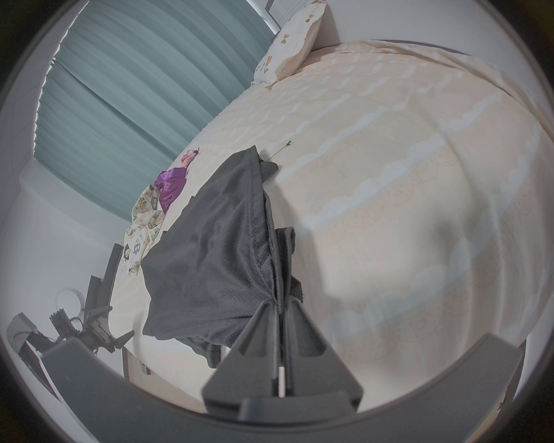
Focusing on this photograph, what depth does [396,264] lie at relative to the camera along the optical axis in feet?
0.24

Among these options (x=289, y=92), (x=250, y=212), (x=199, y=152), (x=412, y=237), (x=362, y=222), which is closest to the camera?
(x=412, y=237)

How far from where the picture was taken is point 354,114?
0.15 metres

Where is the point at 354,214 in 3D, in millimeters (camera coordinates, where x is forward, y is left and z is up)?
(101, -56, 5)

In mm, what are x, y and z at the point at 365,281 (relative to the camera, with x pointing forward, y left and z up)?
(79, -53, -36)

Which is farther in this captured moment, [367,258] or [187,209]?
[187,209]

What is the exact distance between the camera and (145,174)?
1468 millimetres

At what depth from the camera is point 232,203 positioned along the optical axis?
0.519ft

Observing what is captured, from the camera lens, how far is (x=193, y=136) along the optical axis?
52.23 inches

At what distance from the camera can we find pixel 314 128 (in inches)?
6.95

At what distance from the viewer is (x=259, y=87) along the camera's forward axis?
0.55m

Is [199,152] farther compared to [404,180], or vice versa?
[199,152]

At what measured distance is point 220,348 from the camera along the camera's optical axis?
4.30 inches

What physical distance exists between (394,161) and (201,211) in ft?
0.73

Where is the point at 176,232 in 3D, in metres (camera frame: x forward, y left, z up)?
(0.210, 0.159, -0.017)

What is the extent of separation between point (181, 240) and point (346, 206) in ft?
0.71

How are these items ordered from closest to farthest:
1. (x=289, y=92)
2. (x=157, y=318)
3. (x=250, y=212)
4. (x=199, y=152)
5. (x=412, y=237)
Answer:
1. (x=412, y=237)
2. (x=250, y=212)
3. (x=157, y=318)
4. (x=289, y=92)
5. (x=199, y=152)

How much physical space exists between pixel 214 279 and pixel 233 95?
163.2 centimetres

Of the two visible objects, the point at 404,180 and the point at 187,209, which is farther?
the point at 187,209

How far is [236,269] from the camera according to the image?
0.12m

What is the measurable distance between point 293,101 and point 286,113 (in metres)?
0.05

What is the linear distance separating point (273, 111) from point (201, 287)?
356 millimetres

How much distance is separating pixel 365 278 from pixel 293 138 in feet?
0.63
